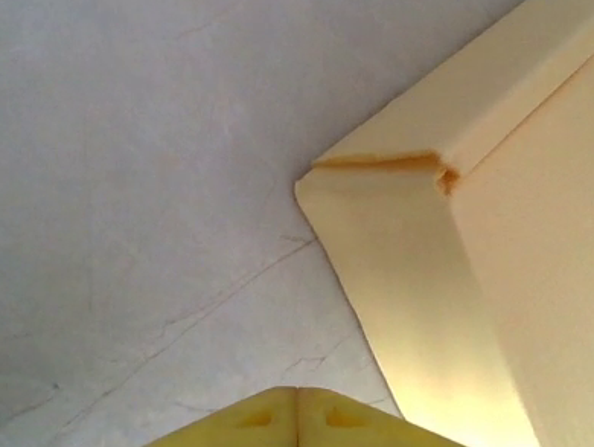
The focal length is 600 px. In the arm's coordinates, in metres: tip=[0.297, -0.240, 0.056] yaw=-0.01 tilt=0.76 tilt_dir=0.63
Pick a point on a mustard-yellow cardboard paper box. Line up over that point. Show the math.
Mustard-yellow cardboard paper box: pixel (517, 225)
Going straight down, the gripper lands at: (184, 363)
Error right in the image ≈ 0.051 m
Error up in the image ≈ 0.029 m
Image right, in the arm's axes = (cos(yaw), sin(yaw)) = (cos(-0.01), sin(-0.01)) = (1.000, -0.010)
Image up, in the arm's axes = (-sin(yaw), cos(yaw)) = (0.010, 1.000)
Move = error right × image right + error up × image up = 0.051 × (1.000, -0.010) + 0.029 × (0.010, 1.000) = (0.051, 0.028) m
New position = tip + move = (0.297, -0.240) + (0.051, 0.028) = (0.348, -0.212) m
Length of the move = √(0.051² + 0.028²) = 0.058 m
Lined up before moving (within 0.02 m)? 0.058 ≥ 0.02, so no
